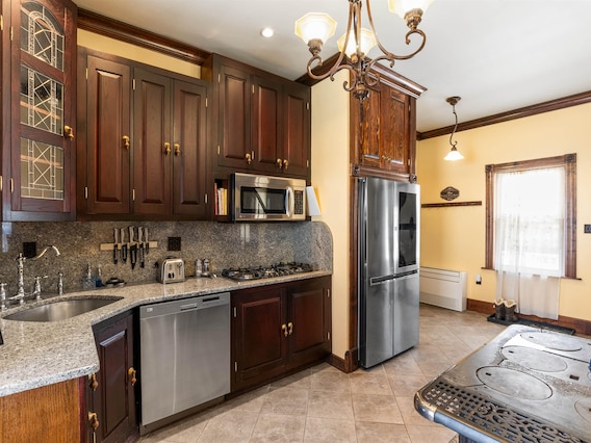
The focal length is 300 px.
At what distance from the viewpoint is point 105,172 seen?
2038mm

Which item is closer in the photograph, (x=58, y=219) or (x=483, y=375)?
(x=483, y=375)

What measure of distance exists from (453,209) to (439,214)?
0.23 metres

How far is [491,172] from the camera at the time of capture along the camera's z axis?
4423mm

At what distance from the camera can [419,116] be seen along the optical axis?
14.7 ft

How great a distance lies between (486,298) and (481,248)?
2.47 ft

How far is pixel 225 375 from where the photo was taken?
2.25 m

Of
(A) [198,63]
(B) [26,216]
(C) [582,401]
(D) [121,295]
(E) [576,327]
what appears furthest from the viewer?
(E) [576,327]

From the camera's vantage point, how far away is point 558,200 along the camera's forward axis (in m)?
3.86

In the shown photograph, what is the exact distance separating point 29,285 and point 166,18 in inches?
84.1

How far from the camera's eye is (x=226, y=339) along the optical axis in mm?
2258

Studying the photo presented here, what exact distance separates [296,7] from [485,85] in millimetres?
2531

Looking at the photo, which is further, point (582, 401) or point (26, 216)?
point (26, 216)

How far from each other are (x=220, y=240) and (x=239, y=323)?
86cm

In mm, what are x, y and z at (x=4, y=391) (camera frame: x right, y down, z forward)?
(-882, 515, 880)

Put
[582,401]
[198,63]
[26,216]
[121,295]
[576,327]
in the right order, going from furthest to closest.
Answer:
[576,327], [198,63], [121,295], [26,216], [582,401]

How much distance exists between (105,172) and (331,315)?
2.31m

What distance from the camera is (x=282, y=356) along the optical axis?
262 centimetres

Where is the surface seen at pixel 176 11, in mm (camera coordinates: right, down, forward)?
(-864, -1515, 2131)

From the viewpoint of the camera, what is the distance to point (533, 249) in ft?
13.3

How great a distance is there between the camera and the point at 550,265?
154 inches

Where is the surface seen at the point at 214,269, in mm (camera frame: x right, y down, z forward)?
(-772, 460, 2815)
